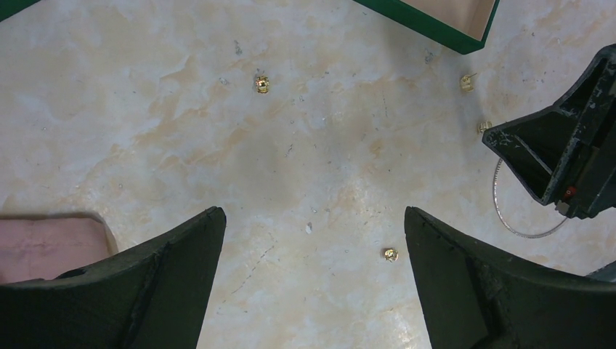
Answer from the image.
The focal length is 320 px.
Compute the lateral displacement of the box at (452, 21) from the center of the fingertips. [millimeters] 115 millimeters to the right or so.
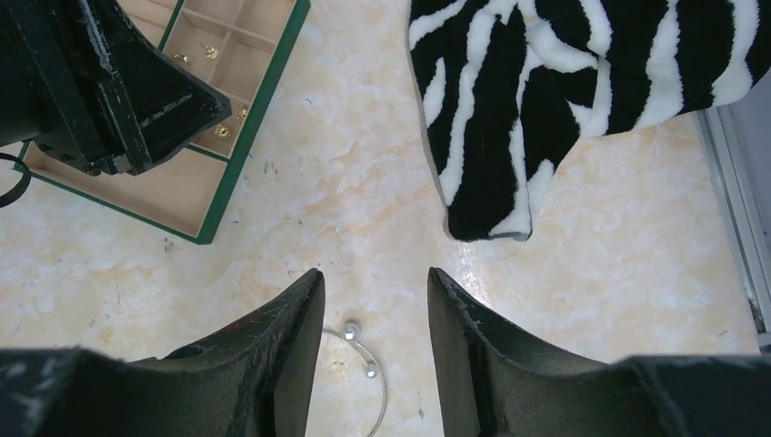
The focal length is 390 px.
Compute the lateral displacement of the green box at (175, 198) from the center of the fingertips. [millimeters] 167 millimeters to the left or so.
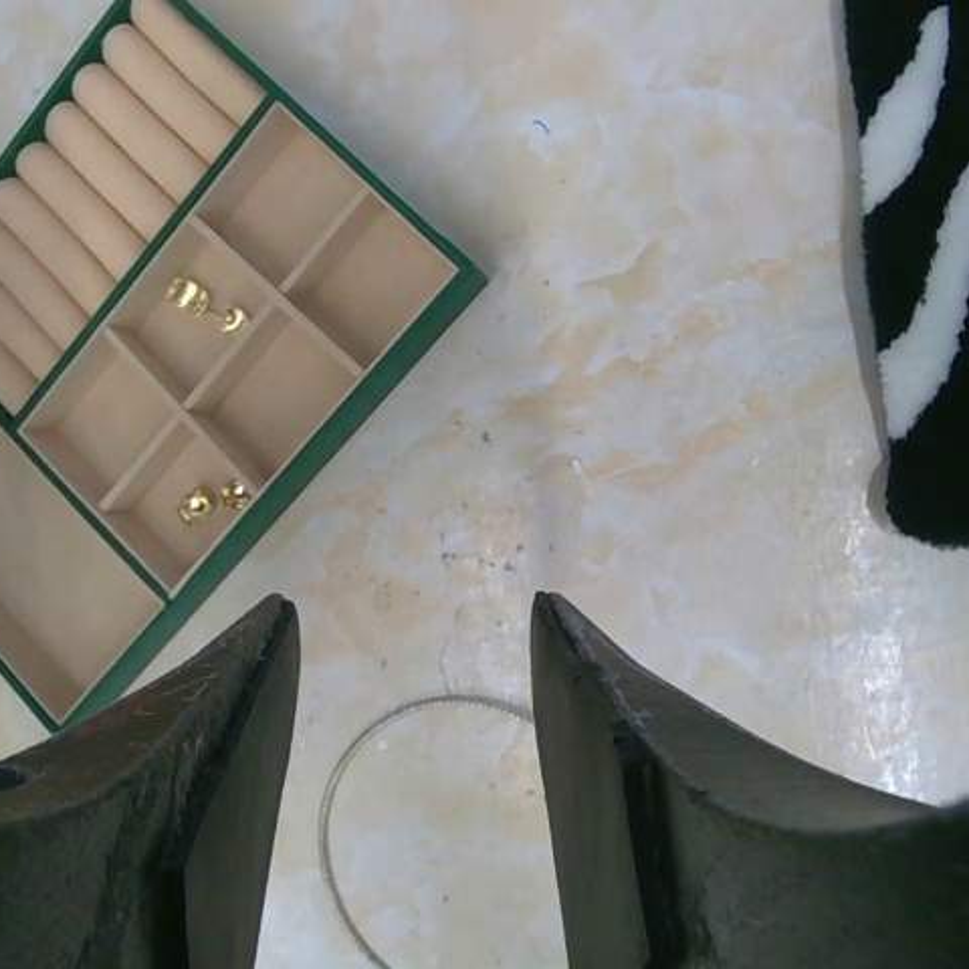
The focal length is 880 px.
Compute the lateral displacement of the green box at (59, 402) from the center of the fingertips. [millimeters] 130 millimeters to the left or so.
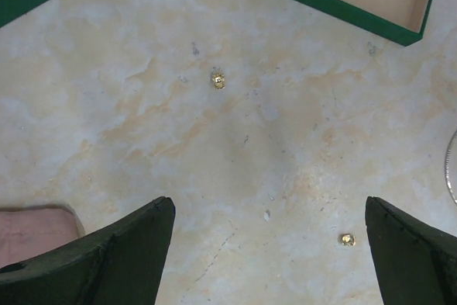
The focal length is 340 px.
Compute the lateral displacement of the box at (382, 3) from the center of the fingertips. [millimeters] 101 millimeters to the right or so.
